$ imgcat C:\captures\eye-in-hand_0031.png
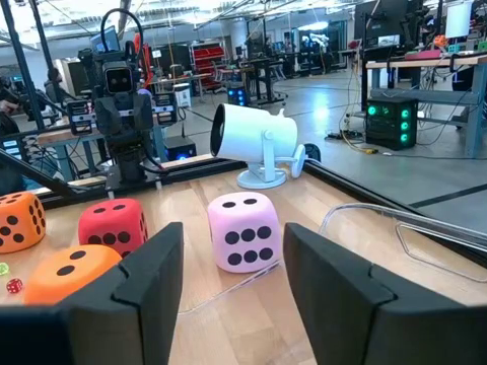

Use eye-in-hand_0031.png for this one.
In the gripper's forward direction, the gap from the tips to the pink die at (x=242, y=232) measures 9.6 inches.
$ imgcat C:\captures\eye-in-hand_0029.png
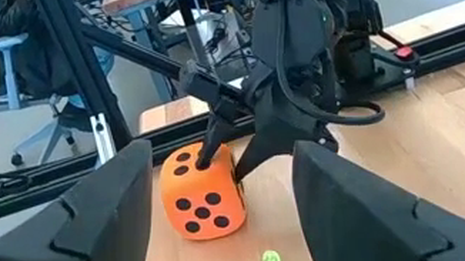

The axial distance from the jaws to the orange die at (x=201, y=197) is 12.7 inches.
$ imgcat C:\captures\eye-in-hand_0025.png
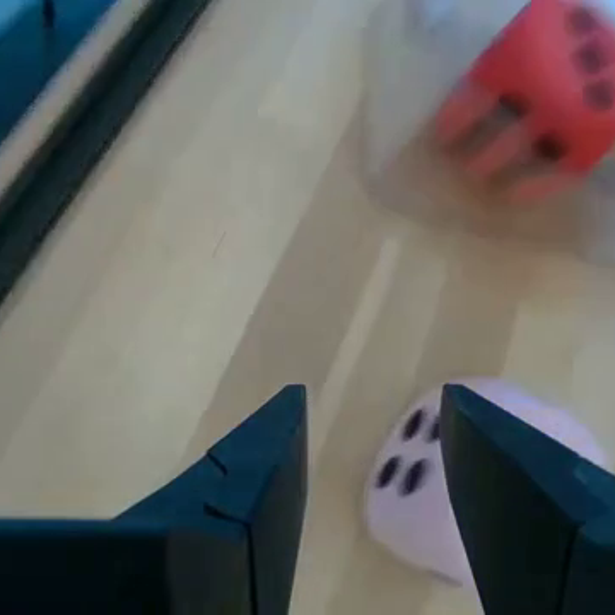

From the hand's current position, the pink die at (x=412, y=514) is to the right.
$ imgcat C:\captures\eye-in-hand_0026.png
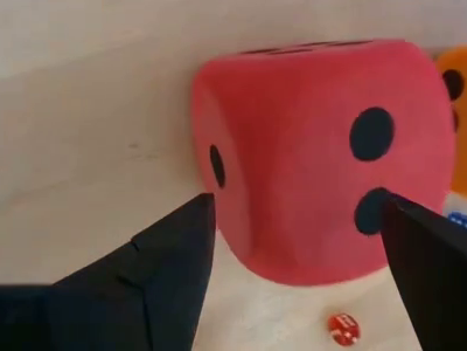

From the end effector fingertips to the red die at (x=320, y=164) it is 0.9 inches.
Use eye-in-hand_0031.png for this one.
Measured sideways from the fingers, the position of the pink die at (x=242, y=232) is 1.2 inches to the right.
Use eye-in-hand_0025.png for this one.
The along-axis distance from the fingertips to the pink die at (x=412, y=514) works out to 3.7 inches.
